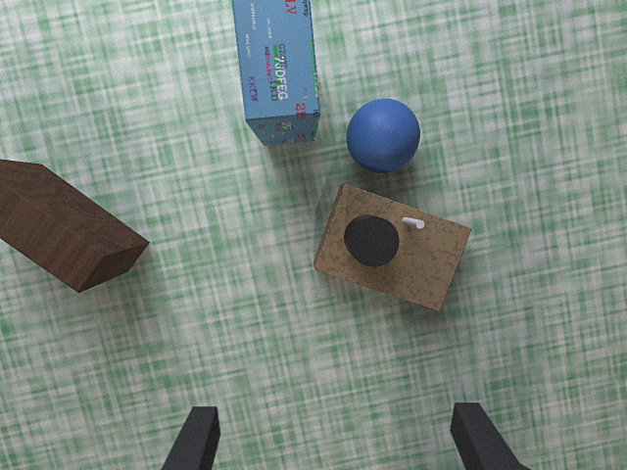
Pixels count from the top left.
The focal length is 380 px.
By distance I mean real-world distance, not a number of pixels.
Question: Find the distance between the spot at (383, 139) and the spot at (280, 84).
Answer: 6.8 centimetres

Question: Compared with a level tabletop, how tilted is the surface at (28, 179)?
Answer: 90°

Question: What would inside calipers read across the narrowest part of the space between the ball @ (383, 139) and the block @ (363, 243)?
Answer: 1.2 centimetres

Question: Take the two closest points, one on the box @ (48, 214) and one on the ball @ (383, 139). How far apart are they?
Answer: 13.9 centimetres

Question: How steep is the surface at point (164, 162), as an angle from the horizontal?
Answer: 0°

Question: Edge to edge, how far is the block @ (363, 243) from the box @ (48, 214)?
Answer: 10.7 centimetres

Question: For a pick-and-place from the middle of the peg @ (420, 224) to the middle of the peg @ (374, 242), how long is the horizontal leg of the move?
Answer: 2.5 centimetres

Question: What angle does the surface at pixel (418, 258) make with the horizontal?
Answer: 0°

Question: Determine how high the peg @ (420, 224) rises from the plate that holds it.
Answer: 2.8 centimetres

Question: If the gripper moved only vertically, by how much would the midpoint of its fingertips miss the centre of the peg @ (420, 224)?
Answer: 6.8 centimetres

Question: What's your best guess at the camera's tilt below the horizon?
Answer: 84°

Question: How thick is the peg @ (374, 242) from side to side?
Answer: 2.7 centimetres

